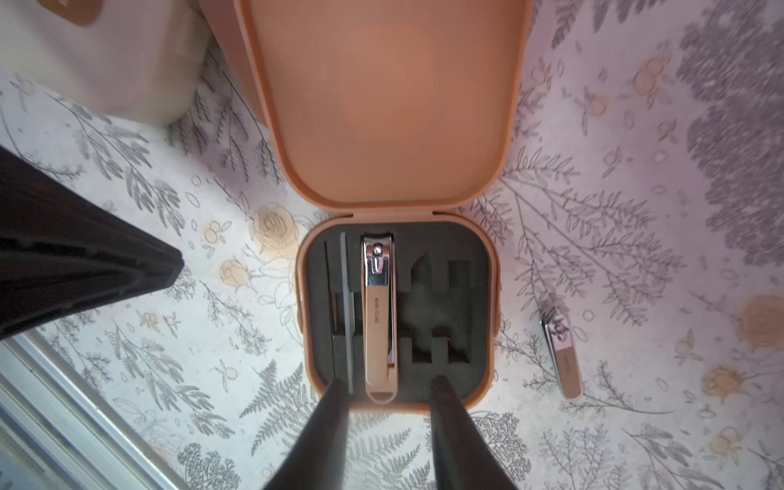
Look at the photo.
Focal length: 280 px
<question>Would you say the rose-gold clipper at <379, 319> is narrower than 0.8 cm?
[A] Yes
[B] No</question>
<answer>B</answer>
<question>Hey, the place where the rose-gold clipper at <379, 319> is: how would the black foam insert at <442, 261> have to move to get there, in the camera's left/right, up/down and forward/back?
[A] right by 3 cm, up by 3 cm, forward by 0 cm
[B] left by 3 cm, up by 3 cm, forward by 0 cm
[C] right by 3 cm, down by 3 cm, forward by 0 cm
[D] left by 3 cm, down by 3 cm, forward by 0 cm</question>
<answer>D</answer>
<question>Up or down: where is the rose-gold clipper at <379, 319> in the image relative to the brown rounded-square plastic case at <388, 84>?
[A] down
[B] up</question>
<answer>A</answer>
